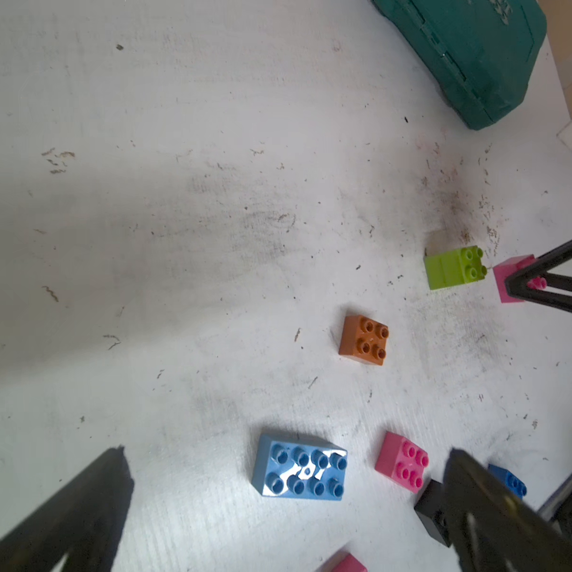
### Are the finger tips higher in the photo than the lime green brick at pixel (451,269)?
no

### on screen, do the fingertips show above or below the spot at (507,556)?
above

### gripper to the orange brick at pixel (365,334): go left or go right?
right

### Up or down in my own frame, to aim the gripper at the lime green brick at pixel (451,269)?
down

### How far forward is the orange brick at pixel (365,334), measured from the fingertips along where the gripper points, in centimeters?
14.9 cm

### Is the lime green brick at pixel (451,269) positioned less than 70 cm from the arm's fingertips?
yes

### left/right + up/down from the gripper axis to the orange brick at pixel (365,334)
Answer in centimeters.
right: 6.4 cm, down: 6.0 cm

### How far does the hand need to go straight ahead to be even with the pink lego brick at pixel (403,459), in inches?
4.2 in

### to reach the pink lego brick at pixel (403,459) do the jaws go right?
yes

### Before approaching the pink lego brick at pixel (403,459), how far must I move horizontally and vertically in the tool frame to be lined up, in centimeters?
right: 9.5 cm, down: 14.4 cm

